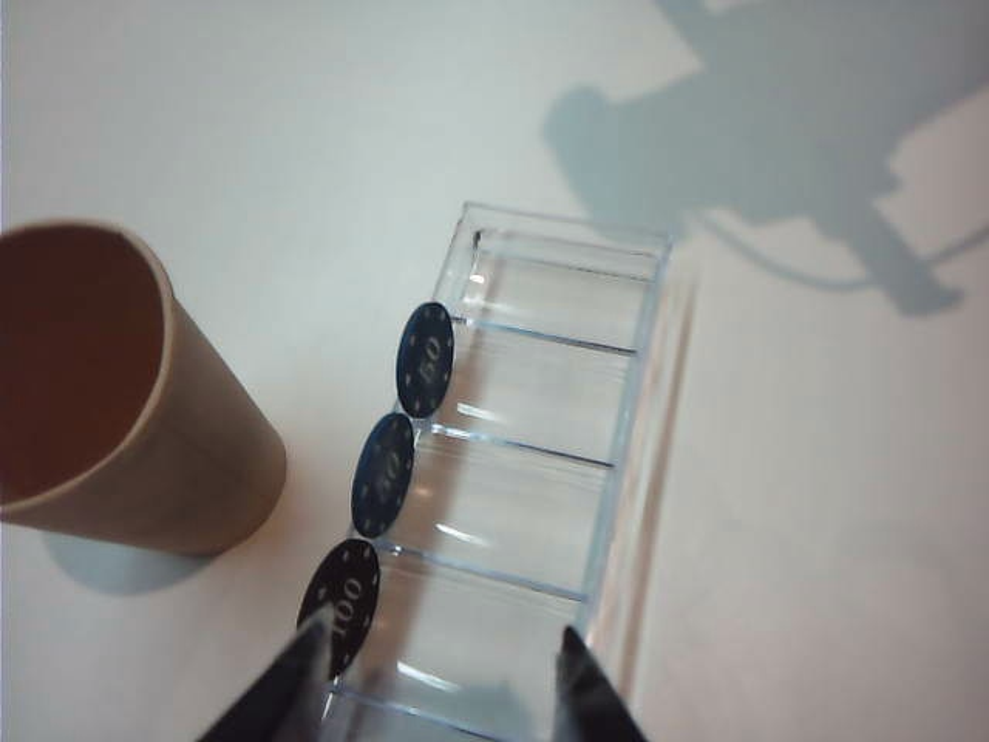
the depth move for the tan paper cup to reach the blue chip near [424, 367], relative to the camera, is farther
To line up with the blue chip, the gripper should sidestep left.
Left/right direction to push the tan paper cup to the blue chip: right.
